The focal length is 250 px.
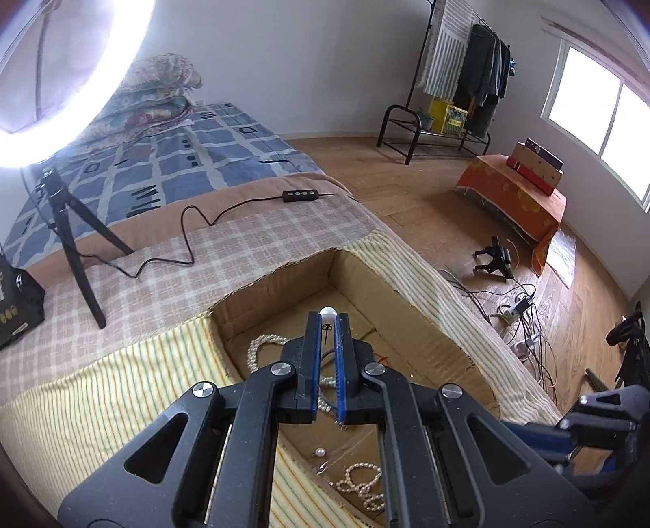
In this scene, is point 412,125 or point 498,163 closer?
point 498,163

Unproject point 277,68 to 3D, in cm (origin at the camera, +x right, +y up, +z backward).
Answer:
(-29.5, 115.0, -119.7)

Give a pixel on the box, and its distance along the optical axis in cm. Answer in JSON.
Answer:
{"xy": [406, 321], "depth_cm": 25.0}

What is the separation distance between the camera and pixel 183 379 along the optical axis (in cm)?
20.3

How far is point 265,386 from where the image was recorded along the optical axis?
6.8 centimetres

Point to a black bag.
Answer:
(16,301)

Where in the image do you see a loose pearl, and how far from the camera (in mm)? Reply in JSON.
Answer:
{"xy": [321, 452], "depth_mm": 174}

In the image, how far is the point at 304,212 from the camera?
433mm

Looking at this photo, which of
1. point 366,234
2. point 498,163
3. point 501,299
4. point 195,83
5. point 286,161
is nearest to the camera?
point 366,234

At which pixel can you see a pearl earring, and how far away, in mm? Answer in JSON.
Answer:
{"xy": [328, 313], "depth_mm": 124}

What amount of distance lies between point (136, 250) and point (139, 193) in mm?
230

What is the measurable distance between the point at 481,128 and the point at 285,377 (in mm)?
2580

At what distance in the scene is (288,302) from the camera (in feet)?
0.909

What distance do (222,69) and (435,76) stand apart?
4.647ft

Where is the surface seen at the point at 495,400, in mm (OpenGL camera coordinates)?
(166, -141, -172)

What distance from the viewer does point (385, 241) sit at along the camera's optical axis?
398 millimetres

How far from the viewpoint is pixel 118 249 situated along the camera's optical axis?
0.982 ft

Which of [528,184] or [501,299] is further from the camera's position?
[528,184]

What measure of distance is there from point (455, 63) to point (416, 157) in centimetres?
89.6

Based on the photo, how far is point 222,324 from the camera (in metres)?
0.227

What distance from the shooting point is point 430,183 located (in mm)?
1477
